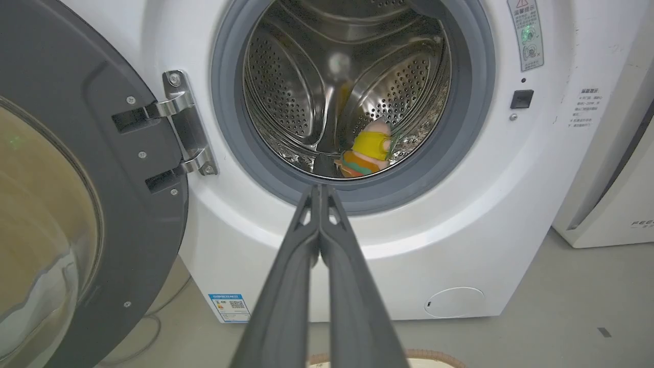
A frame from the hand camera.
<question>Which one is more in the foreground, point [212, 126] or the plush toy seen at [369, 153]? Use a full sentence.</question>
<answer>Looking at point [212, 126] and the plush toy seen at [369, 153], the camera sits closer to point [212, 126].</answer>
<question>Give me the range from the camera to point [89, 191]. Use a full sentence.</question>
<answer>From the lens, point [89, 191] is about 246mm away.</answer>
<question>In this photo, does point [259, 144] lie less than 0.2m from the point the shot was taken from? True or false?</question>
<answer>false</answer>
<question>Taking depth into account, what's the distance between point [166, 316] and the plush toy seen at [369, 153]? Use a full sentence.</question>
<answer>distance from point [166, 316] to the plush toy seen at [369, 153] is roughly 640mm</answer>
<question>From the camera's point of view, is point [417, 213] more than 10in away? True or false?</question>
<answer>true</answer>
